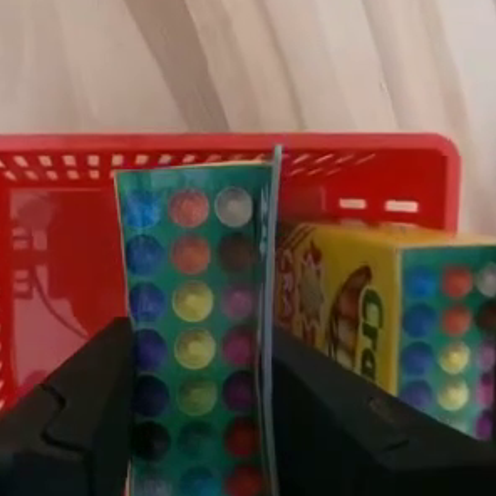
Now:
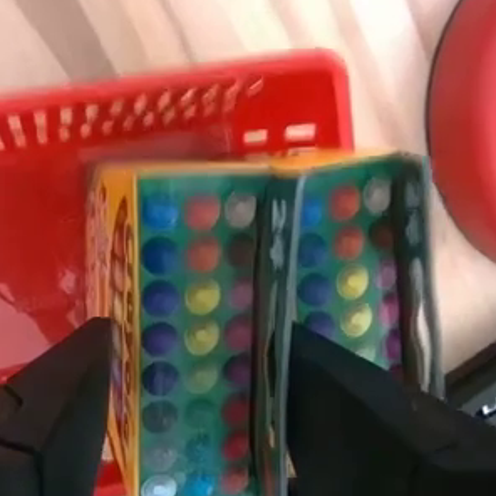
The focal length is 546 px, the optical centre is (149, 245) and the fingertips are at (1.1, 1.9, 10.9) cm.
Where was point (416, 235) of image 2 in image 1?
out of view
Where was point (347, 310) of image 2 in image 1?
[445, 384]
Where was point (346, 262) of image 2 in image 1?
[451, 337]
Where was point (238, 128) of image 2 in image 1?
[335, 193]
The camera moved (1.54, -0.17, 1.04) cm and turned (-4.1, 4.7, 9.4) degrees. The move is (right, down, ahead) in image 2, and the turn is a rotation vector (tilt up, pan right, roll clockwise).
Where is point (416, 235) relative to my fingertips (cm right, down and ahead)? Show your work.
Same point in image 1: out of view, so can't triangulate
Depth by eye ~ 10.0 cm
Right of the camera = (x - centre x) * depth / focal length = (416 - 149) * 10.0 / 546 = 4.9 cm
Down from the camera = (y - centre y) * depth / focal length = (235 - 245) * 10.0 / 546 = -0.2 cm
Offset = (right, down, depth) - fingertips = (4.9, -0.2, 10.0) - (1.1, 1.9, 10.9) = (3.8, -2.1, -0.9) cm
Between the fingers? no
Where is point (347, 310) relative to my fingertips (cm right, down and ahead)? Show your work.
Same point in image 1: (445, 384)
Lens distortion: small
Corrected for the turn = (445, 384) rotated by (4.1, -4.7, -9.4) degrees = (401, 295)
Disparity in x = 401 - 347 = 54 px
Pixels from centre = 401 - 149 = 252 px
Depth = (focal length * move right - pixels from centre * move ahead) / disparity = (546 * 1.54 - 252 * 1.04) / 54 = (840.84 - 262.08) / 54 = 578.76 / 54 = 10.7 cm
Right of the camera = (x - centre x) * depth / focal length = (347 - 149) * 10.7 / 546 = 3.9 cm
Down from the camera = (y - centre y) * depth / focal length = (310 - 245) * 10.7 / 546 = 1.3 cm
Offset = (right, down, depth) - fingertips = (3.9, 1.3, 10.7) - (1.1, 1.9, 10.9) = (2.8, -0.6, -0.2) cm
Between the fingers? maybe
